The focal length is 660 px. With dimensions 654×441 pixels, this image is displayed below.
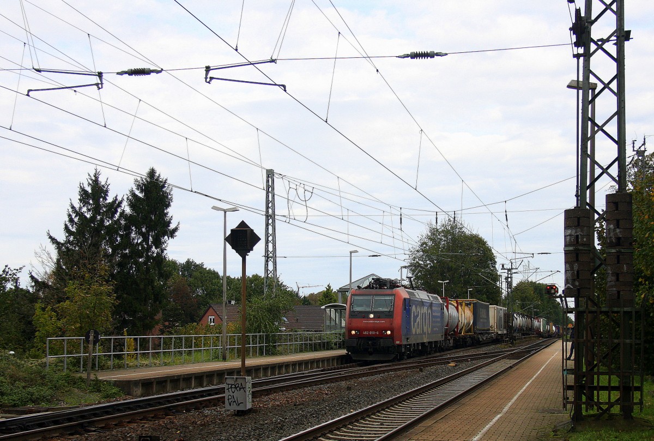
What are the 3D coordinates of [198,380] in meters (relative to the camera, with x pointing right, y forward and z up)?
(-3.74, 19.17, -4.67)

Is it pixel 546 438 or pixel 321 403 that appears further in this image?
pixel 321 403

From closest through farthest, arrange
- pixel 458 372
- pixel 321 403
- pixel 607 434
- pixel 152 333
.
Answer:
pixel 607 434
pixel 321 403
pixel 458 372
pixel 152 333

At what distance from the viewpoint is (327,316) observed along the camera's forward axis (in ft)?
137

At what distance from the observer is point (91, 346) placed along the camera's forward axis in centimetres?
1694

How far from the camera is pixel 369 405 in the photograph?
1426cm

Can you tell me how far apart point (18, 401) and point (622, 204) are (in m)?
12.9

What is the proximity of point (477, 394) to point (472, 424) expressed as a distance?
478cm

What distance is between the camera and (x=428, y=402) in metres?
15.0

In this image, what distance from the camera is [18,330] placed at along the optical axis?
117 ft

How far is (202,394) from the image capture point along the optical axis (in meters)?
16.0

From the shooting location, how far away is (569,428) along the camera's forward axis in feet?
35.5

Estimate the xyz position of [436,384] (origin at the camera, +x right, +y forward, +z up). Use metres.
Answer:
(3.03, 18.22, -4.53)

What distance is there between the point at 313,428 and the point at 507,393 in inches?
300

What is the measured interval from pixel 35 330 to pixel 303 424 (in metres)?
37.3

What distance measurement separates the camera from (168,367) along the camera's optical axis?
21.4 metres

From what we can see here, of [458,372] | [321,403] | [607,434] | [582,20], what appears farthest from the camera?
[458,372]

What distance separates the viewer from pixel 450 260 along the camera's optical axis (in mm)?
77000

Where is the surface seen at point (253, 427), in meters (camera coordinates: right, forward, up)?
(-1.28, 11.37, -3.57)

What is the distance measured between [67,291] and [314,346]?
1608cm

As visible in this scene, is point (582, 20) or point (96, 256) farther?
point (96, 256)

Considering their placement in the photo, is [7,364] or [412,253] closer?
[7,364]

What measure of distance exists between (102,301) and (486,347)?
33.5 meters
